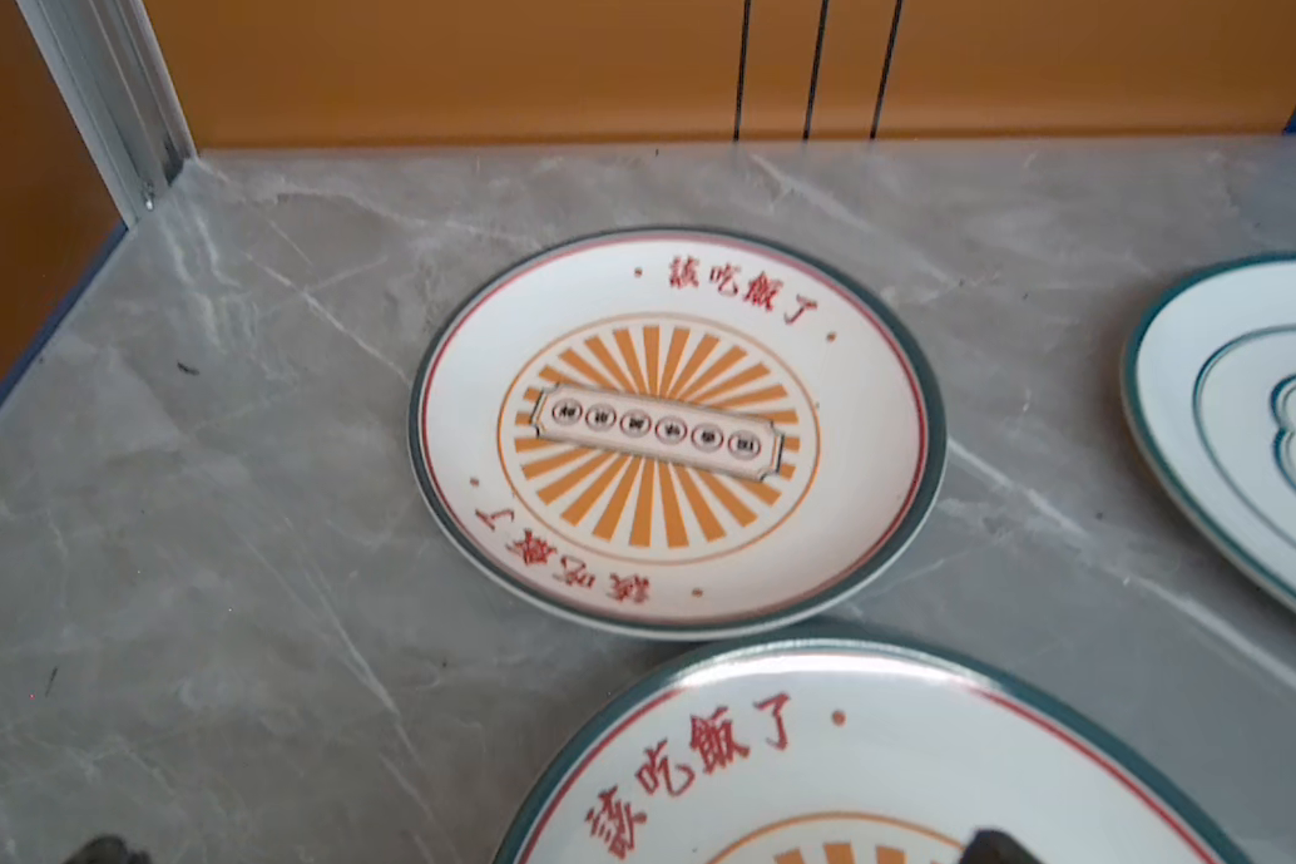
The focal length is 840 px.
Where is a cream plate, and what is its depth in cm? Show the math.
Position in the image: (674, 403)
Endpoints: (411, 433), (944, 433)
Apparent size = 944 - 411 = 533 px
Actual size ~ 17.7 cm
Distance from the camera = focal length * actual size / apparent size = 840 * 17.7 / 533 = 27.9 cm
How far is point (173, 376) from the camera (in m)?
0.35
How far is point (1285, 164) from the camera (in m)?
0.39
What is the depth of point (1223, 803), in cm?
21.0
